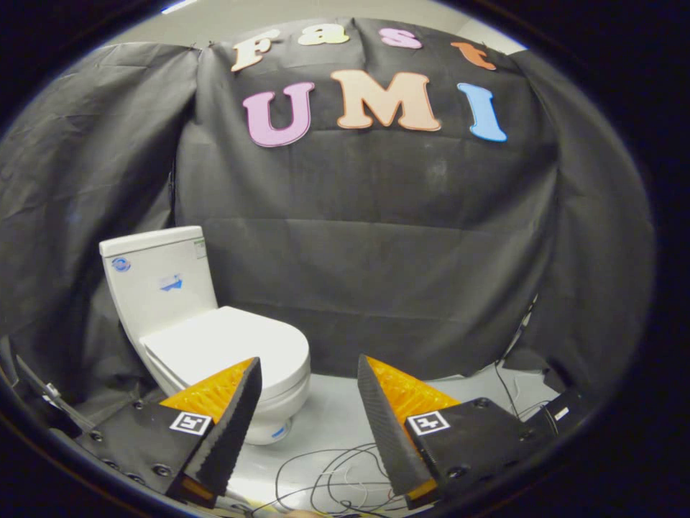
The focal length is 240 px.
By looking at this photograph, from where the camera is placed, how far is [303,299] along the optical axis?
863mm

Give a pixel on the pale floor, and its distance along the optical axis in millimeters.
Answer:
(470, 385), 755 millimeters

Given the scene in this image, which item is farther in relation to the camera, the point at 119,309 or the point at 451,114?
the point at 451,114

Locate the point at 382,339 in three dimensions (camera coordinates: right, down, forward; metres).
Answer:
(0.151, 0.358, 0.862)

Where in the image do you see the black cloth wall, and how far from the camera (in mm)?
(398, 259), 788 mm

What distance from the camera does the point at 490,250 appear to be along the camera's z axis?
728 millimetres

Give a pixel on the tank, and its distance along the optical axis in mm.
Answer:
(157, 280), 499 mm

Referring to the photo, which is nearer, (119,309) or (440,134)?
(119,309)

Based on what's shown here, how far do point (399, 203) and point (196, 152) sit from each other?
83.5cm

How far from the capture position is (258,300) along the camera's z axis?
88.9cm

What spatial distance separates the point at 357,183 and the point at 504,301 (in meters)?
0.734

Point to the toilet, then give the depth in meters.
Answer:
(211, 331), 0.502 meters

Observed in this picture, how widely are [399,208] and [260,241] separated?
1.676 feet

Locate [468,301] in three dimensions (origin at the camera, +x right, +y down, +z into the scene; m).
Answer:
(0.463, 0.171, 0.778)

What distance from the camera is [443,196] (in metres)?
0.704

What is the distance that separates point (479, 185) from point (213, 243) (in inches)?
40.29

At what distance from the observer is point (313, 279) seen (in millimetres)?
841

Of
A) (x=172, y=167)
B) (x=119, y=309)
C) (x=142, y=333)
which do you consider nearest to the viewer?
(x=119, y=309)

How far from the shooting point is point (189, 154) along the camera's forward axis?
0.730 meters

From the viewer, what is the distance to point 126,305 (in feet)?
1.317

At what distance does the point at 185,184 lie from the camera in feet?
2.494
